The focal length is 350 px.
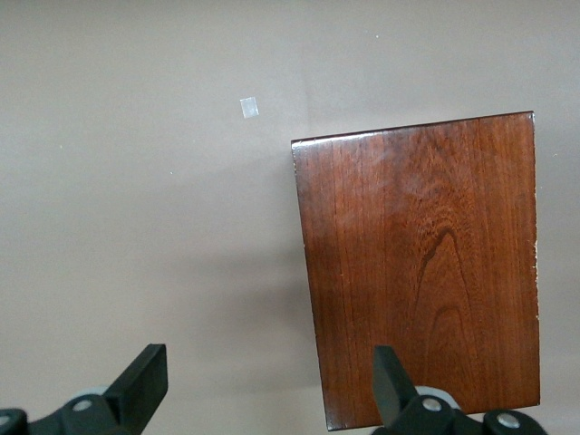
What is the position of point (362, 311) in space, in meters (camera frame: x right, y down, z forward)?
(0.078, 0.101, 0.392)

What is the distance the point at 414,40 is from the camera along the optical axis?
55.0 cm

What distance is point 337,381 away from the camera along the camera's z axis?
1.326 ft

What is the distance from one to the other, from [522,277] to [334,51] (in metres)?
0.415

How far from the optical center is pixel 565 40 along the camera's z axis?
0.552m

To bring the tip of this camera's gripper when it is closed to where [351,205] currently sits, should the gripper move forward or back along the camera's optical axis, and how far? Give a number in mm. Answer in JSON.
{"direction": "forward", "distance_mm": 211}

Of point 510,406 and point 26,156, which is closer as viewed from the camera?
point 510,406

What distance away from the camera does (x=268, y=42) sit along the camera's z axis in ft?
1.798

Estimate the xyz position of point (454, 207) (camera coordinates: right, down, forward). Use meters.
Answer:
(0.174, -0.015, 0.377)

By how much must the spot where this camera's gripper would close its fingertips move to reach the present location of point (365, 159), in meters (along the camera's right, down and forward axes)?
(0.087, -0.128, 0.205)

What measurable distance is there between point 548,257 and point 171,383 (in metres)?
0.702

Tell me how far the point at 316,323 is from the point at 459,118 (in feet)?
1.351

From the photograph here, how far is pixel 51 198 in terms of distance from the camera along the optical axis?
58.1cm

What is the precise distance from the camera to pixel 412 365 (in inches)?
15.87

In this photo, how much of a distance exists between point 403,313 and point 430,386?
0.098 meters

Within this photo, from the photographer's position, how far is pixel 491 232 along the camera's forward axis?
1.251 feet

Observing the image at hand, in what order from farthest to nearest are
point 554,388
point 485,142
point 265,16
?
point 554,388
point 265,16
point 485,142

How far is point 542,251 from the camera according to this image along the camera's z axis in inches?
23.66

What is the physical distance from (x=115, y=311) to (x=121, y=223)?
0.516 ft

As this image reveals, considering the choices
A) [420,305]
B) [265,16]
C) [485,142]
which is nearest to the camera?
[485,142]

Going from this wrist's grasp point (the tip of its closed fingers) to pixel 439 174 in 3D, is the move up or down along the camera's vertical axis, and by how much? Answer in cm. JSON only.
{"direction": "up", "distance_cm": 11.2}

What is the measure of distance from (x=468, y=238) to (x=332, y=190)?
0.159 meters

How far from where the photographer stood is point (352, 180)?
0.372m

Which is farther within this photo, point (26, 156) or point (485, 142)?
point (26, 156)

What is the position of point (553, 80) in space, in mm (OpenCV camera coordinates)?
(419, -227, 560)

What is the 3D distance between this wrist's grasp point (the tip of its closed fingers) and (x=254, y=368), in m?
0.510
